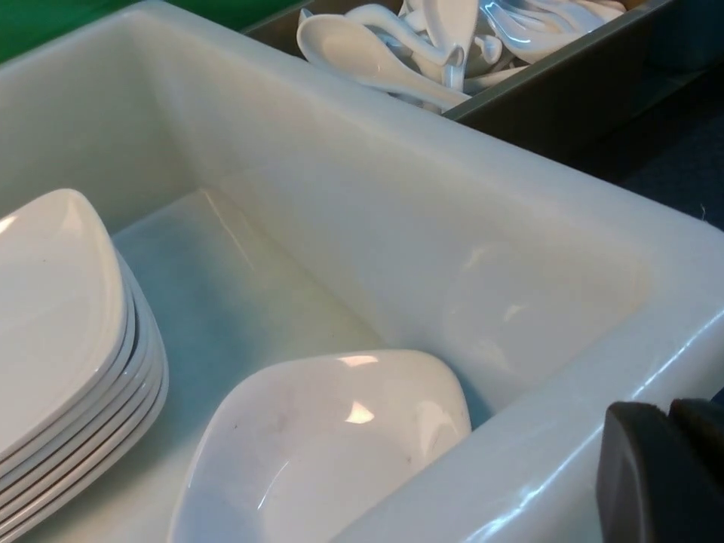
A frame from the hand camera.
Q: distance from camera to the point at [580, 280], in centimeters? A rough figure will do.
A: I'd estimate 19 centimeters.
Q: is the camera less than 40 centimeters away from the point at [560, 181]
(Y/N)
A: Y
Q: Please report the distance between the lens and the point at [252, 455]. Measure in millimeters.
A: 321 millimeters from the camera.
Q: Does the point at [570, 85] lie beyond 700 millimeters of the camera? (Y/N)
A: N
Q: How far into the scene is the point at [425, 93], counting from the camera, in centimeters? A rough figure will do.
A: Estimated at 44 centimeters.
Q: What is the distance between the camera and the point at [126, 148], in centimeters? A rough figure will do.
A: The camera is 54 centimeters from the point at [126, 148].
